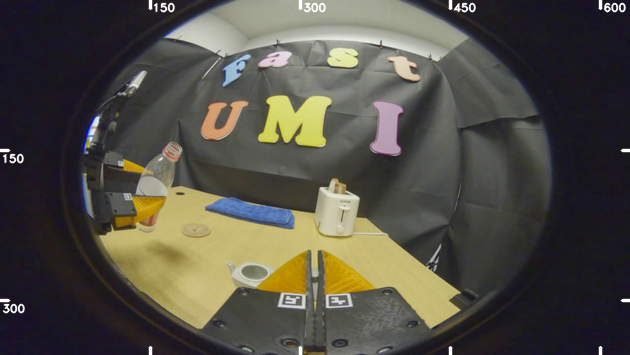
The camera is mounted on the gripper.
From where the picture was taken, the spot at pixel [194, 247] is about 11.7 inches away.
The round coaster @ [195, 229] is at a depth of 15.0 inches.
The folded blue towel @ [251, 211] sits 23.7 inches from the camera.
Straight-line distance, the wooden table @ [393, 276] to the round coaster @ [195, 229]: 21.7 inches.
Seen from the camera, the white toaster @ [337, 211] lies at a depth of 21.3 inches.
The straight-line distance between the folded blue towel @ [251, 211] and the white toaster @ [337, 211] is 12.9 inches.
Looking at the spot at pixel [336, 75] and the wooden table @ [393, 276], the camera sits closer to the wooden table @ [393, 276].
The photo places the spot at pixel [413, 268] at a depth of 12.5 inches.
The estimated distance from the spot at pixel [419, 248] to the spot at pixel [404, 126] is 28.2 inches.
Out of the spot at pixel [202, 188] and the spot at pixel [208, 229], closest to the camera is the spot at pixel [208, 229].
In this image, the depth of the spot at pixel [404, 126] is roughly 24.5 inches.
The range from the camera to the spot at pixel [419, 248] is 26.9 inches.
